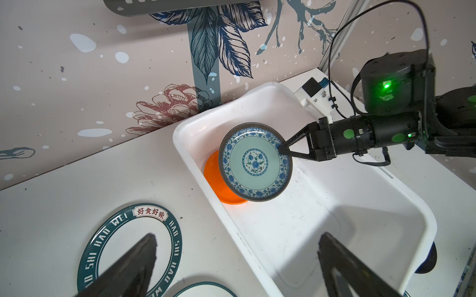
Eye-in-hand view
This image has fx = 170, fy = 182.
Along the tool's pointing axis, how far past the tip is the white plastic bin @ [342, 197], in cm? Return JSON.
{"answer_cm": 25.3}
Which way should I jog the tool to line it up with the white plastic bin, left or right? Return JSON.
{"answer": "right"}
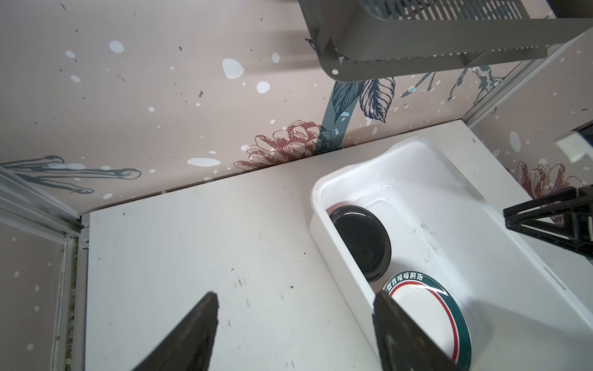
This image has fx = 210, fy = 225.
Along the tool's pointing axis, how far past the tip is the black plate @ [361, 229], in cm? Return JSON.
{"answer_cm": 30.3}
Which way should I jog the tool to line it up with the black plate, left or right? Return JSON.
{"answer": "right"}
